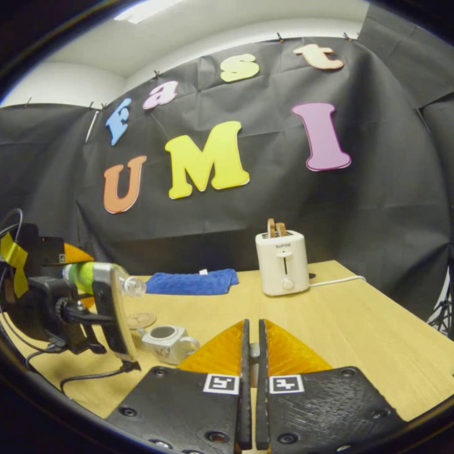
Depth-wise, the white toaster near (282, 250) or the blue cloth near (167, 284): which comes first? the white toaster
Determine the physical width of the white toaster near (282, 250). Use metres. 0.121m
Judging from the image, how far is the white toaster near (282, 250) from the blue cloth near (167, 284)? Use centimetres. 42.8cm
